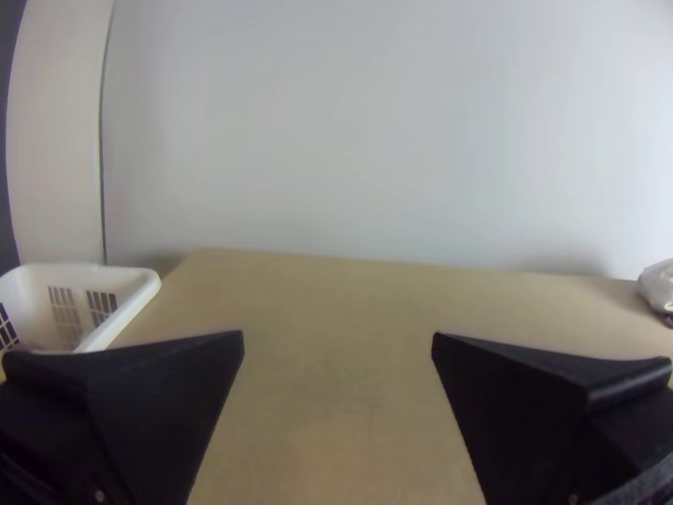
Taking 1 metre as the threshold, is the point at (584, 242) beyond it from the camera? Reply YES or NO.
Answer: NO
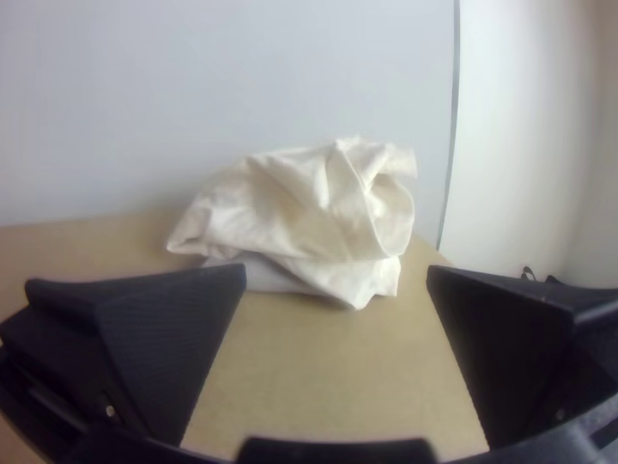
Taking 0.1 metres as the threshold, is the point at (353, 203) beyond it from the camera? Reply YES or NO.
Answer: YES
